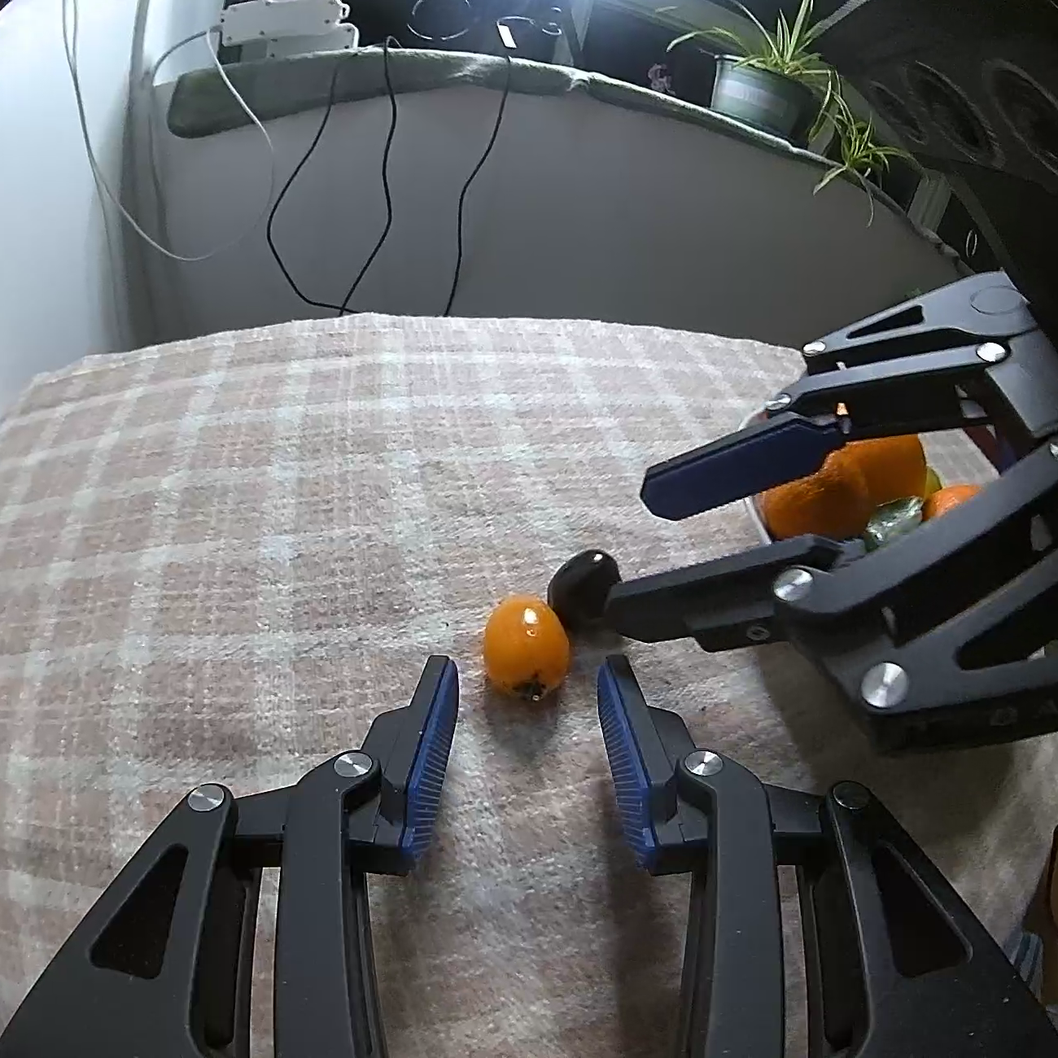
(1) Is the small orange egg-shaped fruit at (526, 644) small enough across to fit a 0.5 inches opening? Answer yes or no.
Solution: no
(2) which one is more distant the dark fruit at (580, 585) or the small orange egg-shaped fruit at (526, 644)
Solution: the dark fruit
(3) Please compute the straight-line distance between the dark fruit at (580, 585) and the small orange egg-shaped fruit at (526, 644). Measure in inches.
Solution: around 1.2 inches
